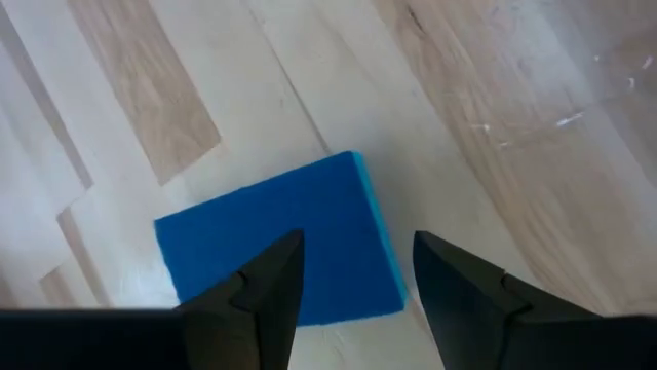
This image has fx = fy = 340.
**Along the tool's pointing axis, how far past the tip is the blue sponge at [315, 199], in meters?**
0.025 meters

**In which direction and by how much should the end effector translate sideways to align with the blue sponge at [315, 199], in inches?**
left by 0.6 inches

